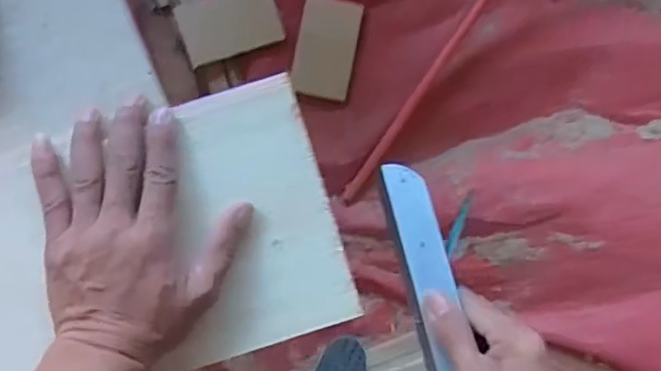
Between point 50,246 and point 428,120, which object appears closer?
point 50,246

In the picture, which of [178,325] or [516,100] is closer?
[178,325]

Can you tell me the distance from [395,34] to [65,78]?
33.04 inches

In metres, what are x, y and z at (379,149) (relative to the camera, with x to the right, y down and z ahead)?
(0.094, -0.070, 1.216)

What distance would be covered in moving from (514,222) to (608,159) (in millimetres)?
225

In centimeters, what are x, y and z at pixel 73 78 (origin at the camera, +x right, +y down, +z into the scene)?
(-19.0, -7.9, 45.8)

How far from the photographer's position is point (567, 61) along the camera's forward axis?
1.238 meters

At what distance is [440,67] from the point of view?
1.191 metres

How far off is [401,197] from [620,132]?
0.919 meters

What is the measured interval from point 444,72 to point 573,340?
630mm

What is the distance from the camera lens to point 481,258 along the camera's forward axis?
4.199 feet

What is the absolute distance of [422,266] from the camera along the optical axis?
49.0 centimetres

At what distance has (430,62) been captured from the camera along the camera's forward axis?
119.5 centimetres

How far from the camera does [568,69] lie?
1239mm

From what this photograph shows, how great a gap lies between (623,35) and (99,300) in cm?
117.7

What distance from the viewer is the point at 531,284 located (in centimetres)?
128.6

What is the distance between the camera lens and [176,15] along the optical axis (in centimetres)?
117.1

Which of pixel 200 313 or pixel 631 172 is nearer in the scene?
pixel 200 313

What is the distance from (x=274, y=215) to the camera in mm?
459

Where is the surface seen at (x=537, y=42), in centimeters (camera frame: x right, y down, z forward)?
(39.8, -27.5, 122.7)

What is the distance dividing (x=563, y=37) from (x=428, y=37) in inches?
10.59
